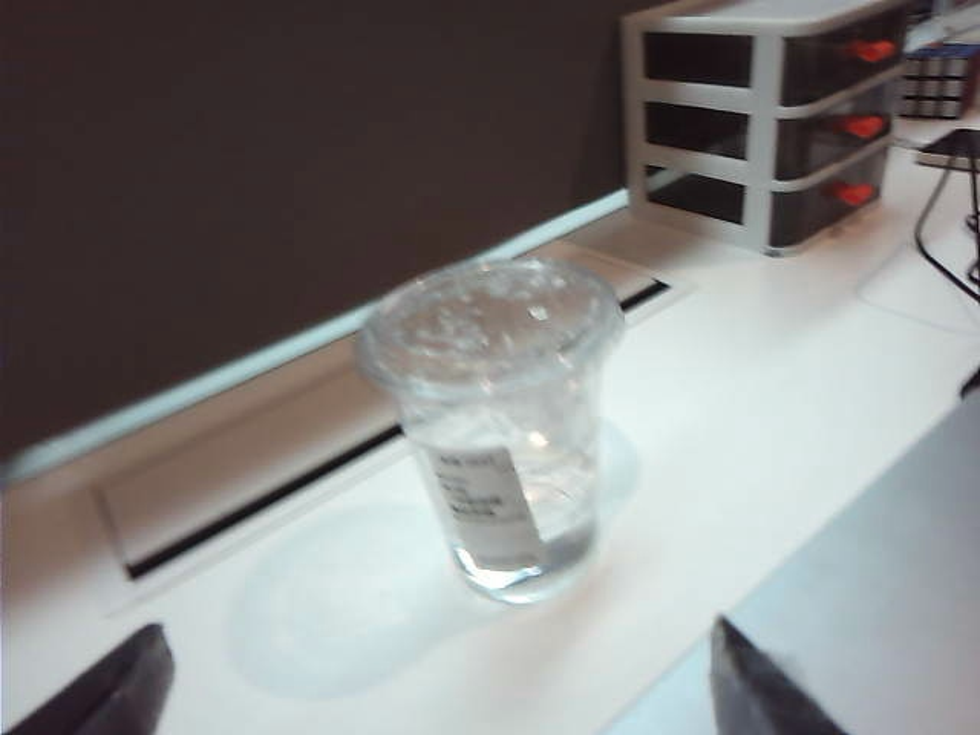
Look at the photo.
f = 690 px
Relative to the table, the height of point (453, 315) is 12 centimeters.
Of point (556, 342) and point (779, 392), point (556, 342) is higher.
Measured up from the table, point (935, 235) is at 0 centimeters.
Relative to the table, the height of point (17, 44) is 22 centimeters.
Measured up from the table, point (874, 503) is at 2 centimeters.
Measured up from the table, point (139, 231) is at 12 centimeters.
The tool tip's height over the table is 16 centimeters.
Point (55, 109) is 19 centimeters above the table.
